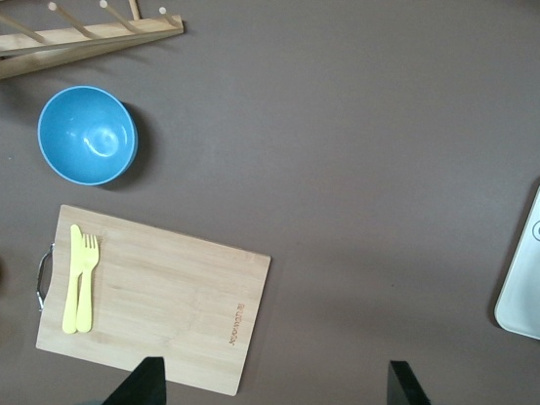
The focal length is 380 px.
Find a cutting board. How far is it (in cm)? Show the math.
Position in the image: (177, 297)
Endpoints: (51, 276), (253, 326)
Apparent size = sqrt((253 - 51)**2 + (326 - 276)**2) = 208 px
Real size ~ 32.4 cm
Depth = focal length * real size / apparent size = 380 * 32.4 / 208 = 59.2 cm
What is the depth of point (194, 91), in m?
0.568
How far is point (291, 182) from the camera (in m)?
0.587
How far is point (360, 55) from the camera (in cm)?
56.7
